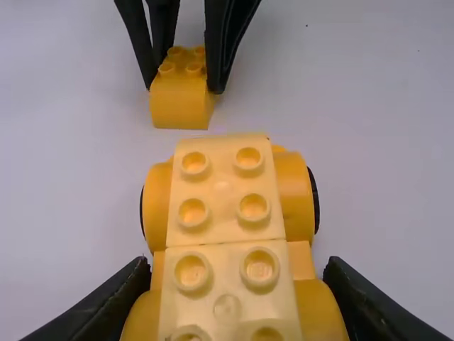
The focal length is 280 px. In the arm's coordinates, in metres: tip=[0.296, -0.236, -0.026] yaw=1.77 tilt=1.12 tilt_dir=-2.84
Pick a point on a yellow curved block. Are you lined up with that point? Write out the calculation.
Yellow curved block: pixel (181, 102)
Going straight down, the gripper lands at: (234, 273)
Error right in the image: about -0.027 m
Error up in the image: about 0.091 m
Image right, in the arm's axes = (cos(yaw), sin(yaw)) = (cos(1.77), sin(1.77)) = (-0.198, 0.980)
Image up, in the arm's axes = (-sin(yaw), cos(yaw)) = (-0.980, -0.198)
Move = error right * image right + error up * image up = -0.027 * (-0.198, 0.980) + 0.091 * (-0.980, -0.198) = (-0.084, -0.044) m
New position = tip + move = (0.296, -0.236) + (-0.084, -0.044) = (0.212, -0.280) m
Distance to move = sqrt((-0.084)^2 + (-0.044)^2) = 0.095 m
Lined up (within 0.02 m)? 0.095 >= 0.02, so no
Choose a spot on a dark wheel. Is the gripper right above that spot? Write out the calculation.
Dark wheel: pixel (311, 175)
Going straight down, the gripper lands at: (234, 273)
Error right in the image: about 0.030 m
Error up in the image: about 0.027 m
Image right, in the arm's axes = (cos(yaw), sin(yaw)) = (cos(1.77), sin(1.77)) = (-0.198, 0.980)
Image up, in the arm's axes = (-sin(yaw), cos(yaw)) = (-0.980, -0.198)
Move = error right * image right + error up * image up = 0.030 * (-0.198, 0.980) + 0.027 * (-0.980, -0.198) = (-0.032, 0.024) m
New position = tip + move = (0.296, -0.236) + (-0.032, 0.024) = (0.264, -0.212) m
Distance to move = sqrt((-0.032)^2 + 0.024^2) = 0.040 m
Lined up (within 0.02 m)? 0.040 >= 0.02, so no
